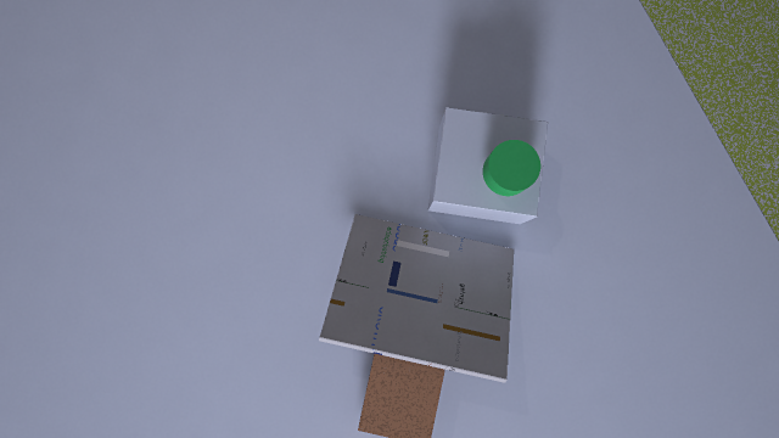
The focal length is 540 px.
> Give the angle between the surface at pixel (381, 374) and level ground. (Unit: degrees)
0
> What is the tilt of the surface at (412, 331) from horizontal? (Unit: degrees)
31
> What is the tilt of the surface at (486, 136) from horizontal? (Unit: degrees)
0
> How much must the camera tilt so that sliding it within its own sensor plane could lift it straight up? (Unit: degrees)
84
